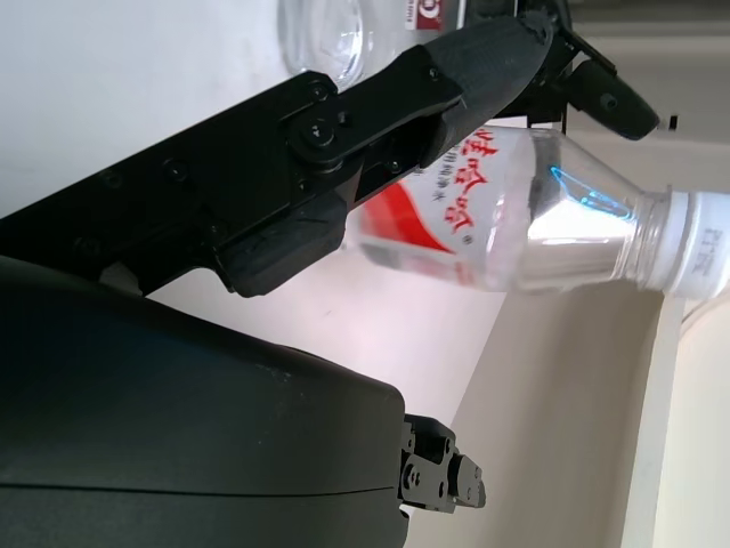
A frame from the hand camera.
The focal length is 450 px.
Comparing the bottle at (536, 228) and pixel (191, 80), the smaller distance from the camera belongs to the bottle at (536, 228).
